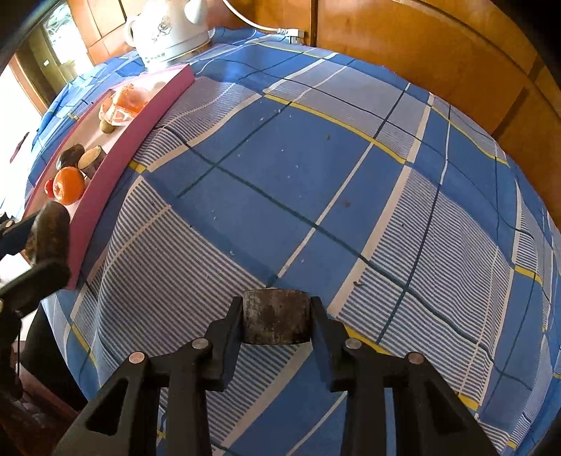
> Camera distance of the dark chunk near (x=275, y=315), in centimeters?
About 9.5cm.
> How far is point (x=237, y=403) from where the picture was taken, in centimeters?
Approximately 10.5cm.
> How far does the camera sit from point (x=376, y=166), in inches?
Roughly 6.4in from the viewpoint.
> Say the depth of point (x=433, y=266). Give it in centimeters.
Looks like 13.2cm.
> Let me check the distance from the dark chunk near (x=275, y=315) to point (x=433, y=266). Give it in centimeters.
Somewhere around 12.8cm.
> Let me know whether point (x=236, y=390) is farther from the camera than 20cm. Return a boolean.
false
